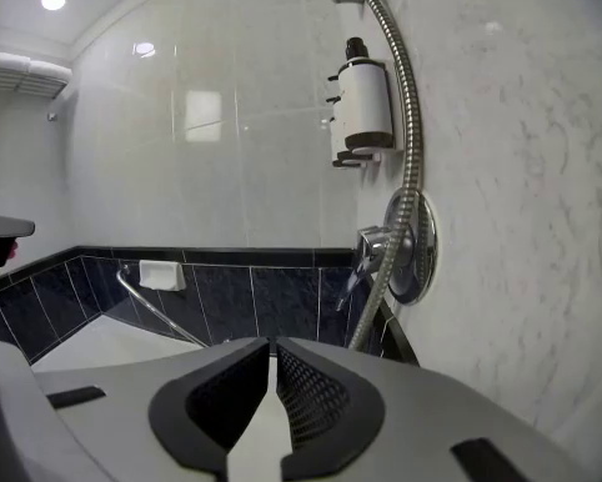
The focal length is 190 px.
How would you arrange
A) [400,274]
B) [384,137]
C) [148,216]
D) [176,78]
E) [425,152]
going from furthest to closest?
[148,216] > [176,78] > [400,274] > [384,137] > [425,152]

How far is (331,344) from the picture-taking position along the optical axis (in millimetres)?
676

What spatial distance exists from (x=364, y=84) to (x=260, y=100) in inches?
15.72

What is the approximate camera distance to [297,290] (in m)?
0.62

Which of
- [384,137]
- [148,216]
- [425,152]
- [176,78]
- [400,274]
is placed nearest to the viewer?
[425,152]

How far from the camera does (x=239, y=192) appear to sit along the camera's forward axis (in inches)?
21.32

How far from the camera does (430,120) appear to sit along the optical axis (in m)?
0.15

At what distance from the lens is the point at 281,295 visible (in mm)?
631

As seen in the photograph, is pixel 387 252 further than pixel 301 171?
No

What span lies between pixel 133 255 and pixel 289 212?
719 millimetres

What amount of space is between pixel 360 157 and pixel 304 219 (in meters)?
0.28

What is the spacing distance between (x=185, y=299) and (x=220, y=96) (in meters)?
0.76

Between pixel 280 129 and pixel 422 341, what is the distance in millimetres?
555

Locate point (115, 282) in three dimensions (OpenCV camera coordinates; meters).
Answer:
(-0.968, 0.225, 0.708)

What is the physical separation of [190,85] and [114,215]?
63.7 centimetres

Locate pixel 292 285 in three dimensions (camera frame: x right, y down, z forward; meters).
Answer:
(-0.026, 0.147, 0.617)

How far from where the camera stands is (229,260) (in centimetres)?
60.5

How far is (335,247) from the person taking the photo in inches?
22.42

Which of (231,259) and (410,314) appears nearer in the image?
(410,314)

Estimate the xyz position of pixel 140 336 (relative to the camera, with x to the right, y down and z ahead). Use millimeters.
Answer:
(-855, 527, 741)

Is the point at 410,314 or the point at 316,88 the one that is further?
the point at 316,88

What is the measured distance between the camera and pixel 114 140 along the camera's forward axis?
50.6cm

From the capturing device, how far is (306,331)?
66.7cm
